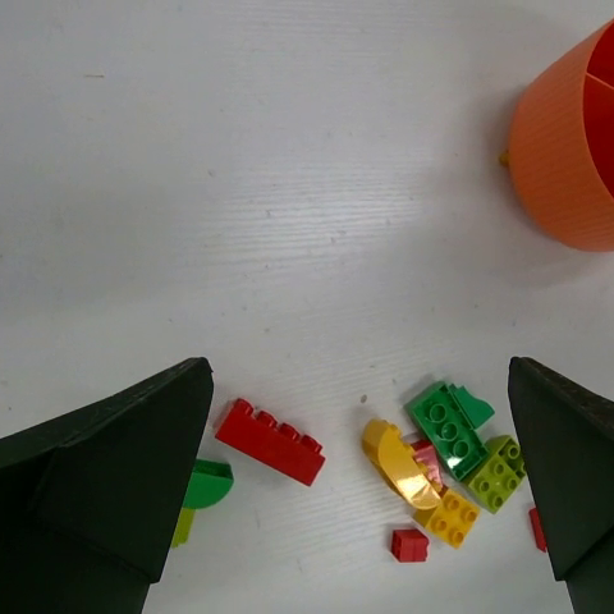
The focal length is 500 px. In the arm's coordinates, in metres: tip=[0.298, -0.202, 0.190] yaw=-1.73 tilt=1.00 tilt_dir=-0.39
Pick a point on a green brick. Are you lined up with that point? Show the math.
Green brick: at (436, 409)
Spot straight below the gripper: (271, 359)
Gap right in the image: about 0.112 m
Gap up in the image: about -0.036 m
Image right, in the arm's axes = (cos(yaw), sin(yaw)) = (cos(-1.73), sin(-1.73)) = (-0.159, -0.987)
Image up, in the arm's axes = (-sin(yaw), cos(yaw)) = (0.987, -0.159)
Move = gap right * image right + gap up * image up = 0.112 * (-0.159, -0.987) + (-0.036) * (0.987, -0.159) = (-0.053, -0.105) m
Goal = tip + move = (0.298, -0.202) + (-0.053, -0.105) = (0.245, -0.307) m
Distance to move = sqrt((-0.053)^2 + (-0.105)^2) = 0.118 m
Lined up (within 0.02 m)? 0.118 >= 0.02, so no
